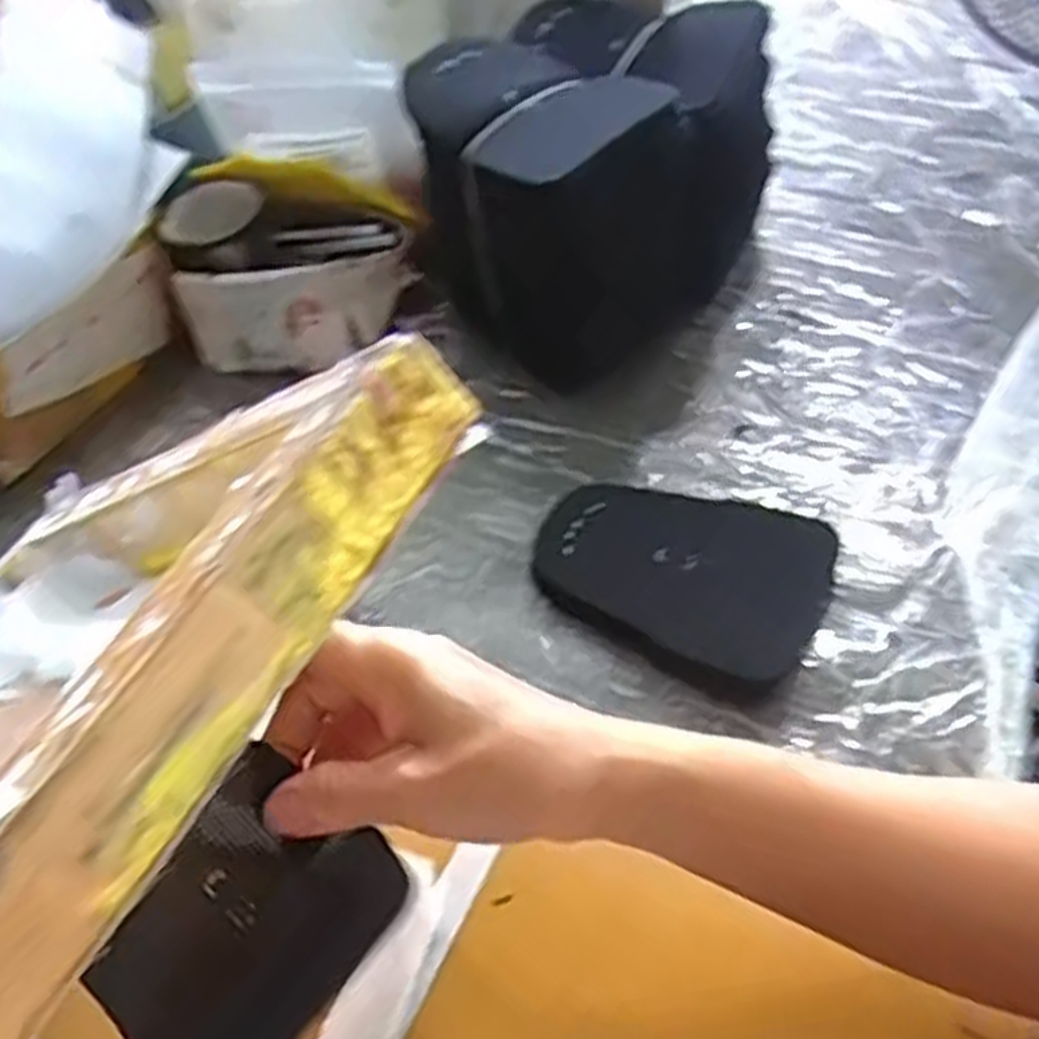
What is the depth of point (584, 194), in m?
0.59
